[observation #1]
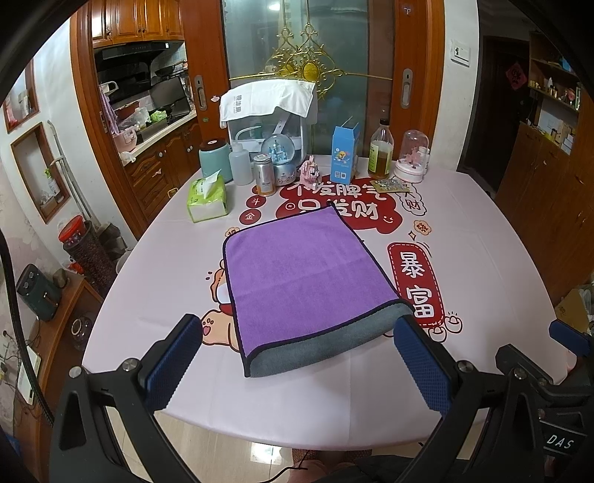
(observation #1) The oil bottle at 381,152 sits 61.8cm from the camera.
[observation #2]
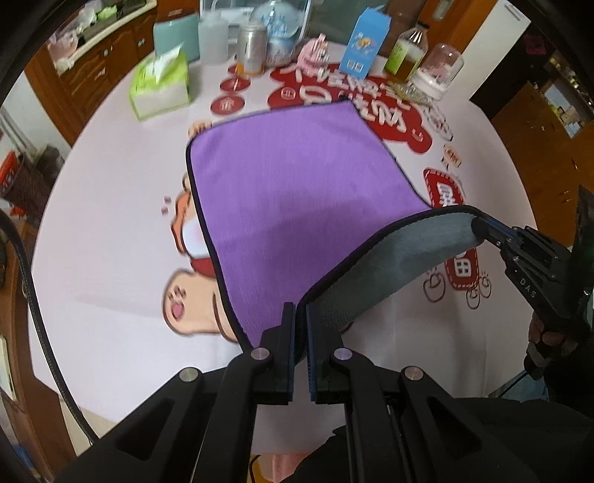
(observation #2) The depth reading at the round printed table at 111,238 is 21.7cm.
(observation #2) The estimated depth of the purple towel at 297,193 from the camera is 26.6cm.
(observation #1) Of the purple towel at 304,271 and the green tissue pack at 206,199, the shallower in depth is the purple towel.
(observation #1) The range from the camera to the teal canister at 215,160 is 63.2cm.
